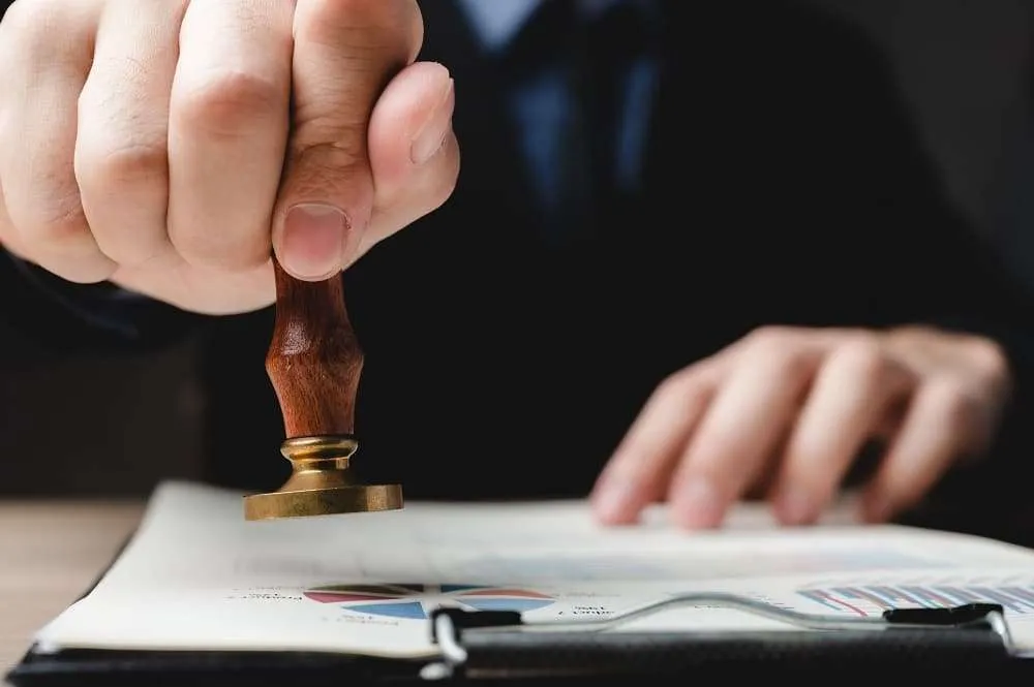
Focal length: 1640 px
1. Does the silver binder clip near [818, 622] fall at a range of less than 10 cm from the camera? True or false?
False.
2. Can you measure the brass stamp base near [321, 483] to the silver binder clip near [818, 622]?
9 cm.
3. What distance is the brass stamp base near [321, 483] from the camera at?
29 cm.
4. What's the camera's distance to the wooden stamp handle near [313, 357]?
30 cm.
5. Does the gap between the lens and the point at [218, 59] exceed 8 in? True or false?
True.
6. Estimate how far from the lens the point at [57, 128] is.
30 cm.
